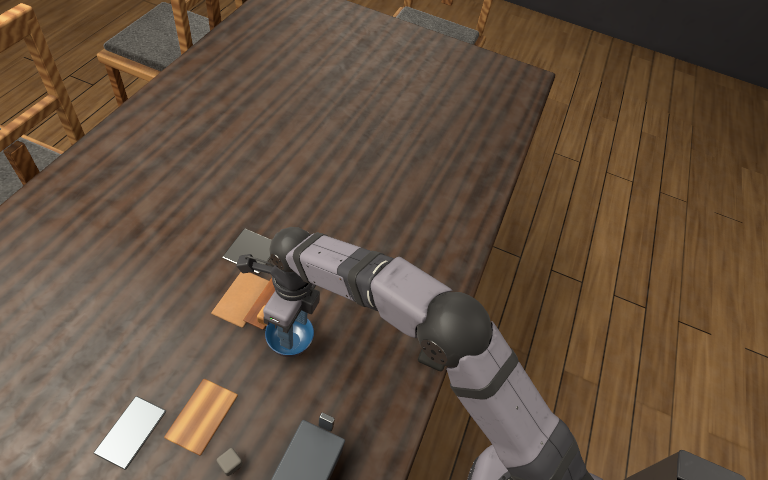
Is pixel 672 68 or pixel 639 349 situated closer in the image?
pixel 639 349

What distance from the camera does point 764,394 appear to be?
2.115 metres

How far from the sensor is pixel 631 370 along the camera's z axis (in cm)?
210.3

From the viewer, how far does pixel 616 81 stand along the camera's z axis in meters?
3.290

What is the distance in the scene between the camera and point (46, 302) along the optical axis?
45.04 inches

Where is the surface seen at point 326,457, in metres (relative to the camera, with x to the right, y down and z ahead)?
(-0.104, 0.393, 0.972)

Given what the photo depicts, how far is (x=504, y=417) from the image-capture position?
0.650 meters

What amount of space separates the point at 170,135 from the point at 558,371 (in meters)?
1.592

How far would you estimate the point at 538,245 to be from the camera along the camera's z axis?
242.5cm

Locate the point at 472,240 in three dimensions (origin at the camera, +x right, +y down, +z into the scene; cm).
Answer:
(22.9, 0.1, 139.5)

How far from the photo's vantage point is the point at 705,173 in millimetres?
2875

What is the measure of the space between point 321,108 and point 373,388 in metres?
0.886

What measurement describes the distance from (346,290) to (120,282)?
704 mm

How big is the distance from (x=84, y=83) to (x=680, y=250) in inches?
118.00

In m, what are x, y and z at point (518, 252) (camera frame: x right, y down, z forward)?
(0.596, 0.055, 2.386)

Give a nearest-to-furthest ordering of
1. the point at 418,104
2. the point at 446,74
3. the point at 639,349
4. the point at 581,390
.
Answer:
the point at 418,104, the point at 446,74, the point at 581,390, the point at 639,349

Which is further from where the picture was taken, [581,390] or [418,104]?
[581,390]

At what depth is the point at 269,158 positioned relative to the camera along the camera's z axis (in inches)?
58.17

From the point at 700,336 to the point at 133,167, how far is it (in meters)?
2.220

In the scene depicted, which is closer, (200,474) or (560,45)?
(200,474)

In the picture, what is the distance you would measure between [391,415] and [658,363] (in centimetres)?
150.4

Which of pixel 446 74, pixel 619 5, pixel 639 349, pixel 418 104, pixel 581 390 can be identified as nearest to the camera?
pixel 418 104

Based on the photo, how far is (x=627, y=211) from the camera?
2628mm
